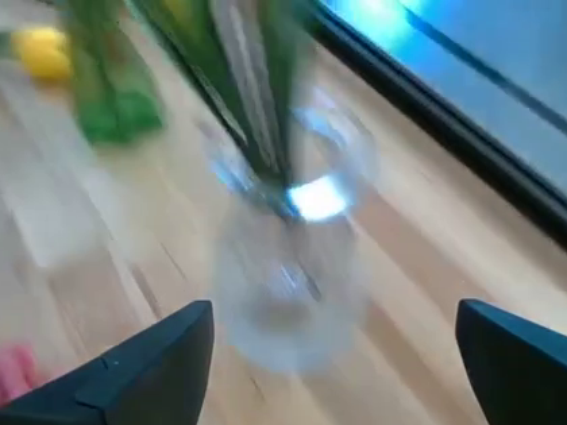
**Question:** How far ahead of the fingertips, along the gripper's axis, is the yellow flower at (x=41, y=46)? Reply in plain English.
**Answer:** Only counting the approach direction, the yellow flower at (x=41, y=46) is forward of the fingertip plane by 26.4 centimeters.

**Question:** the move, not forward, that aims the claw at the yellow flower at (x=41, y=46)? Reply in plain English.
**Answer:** To center the yellow flower at (x=41, y=46) on the tool axis, the gripper moves 20.7 centimeters left and 8.1 centimeters up.

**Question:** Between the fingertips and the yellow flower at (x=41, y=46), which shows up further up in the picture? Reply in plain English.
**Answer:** In the picture, the yellow flower at (x=41, y=46) appears further up.

